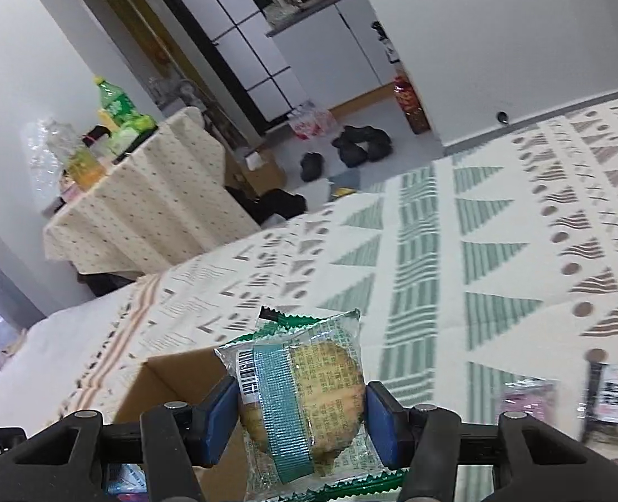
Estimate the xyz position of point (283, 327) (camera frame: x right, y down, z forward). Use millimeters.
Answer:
(-8, 26, 139)

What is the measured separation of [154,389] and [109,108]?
96.3cm

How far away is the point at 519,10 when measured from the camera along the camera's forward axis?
1111 mm

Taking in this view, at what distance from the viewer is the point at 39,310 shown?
1.853m

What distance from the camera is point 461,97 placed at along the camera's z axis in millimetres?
1386

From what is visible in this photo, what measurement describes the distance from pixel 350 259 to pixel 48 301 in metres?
1.670

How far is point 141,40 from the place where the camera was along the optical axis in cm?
291.8

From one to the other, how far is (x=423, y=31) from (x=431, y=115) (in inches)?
13.03

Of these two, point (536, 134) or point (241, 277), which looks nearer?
point (536, 134)

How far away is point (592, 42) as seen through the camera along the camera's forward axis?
1.084m

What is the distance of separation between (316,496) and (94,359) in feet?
2.526

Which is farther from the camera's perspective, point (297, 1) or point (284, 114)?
point (284, 114)

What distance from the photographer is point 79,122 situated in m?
1.677

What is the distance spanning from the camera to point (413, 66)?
1.357m

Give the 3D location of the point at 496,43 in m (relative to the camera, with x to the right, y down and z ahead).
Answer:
(0.649, -0.739, 1.214)

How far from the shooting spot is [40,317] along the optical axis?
1.886 metres

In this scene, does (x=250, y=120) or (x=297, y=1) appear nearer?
(x=297, y=1)

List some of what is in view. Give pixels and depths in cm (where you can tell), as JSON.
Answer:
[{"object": "pink sachet", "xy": [527, 397], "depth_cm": 23.6}, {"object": "bedspread", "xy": [485, 233], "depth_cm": 42.1}, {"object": "clear-wrapped round biscuit", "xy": [307, 400]}]
